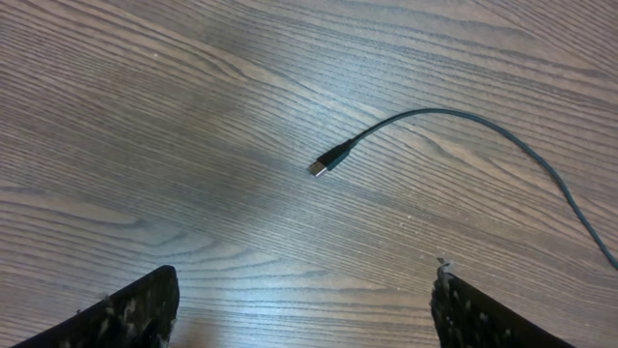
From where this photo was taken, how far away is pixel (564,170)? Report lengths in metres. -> approx. 0.333m
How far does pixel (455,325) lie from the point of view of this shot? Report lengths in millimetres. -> approx. 82mm
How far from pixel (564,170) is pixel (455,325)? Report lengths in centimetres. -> approx. 34.7cm
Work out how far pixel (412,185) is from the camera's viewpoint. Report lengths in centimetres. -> approx. 31.1cm
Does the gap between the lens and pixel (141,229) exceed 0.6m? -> no
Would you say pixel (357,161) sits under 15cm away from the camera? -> no
